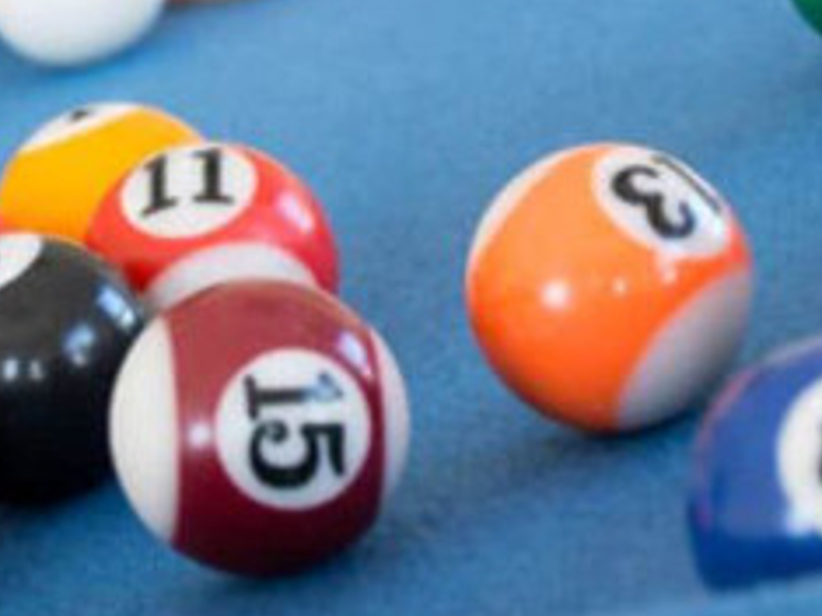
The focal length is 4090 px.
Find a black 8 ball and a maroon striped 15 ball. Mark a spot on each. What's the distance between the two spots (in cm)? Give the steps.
Black 8 ball: pixel (26, 358), depth ≈ 57.6 cm
Maroon striped 15 ball: pixel (260, 425), depth ≈ 52.9 cm
Offset in the image plane ≈ 3.2 cm
Depth offset = 57.6 − 52.9 = 4.7 cm
Distance = √(offset in the image plane² + depth offset²) = √(3.2² + 4.7²) = 5.7 cm
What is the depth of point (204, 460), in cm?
52.5
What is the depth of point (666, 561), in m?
0.499
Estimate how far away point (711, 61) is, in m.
0.695
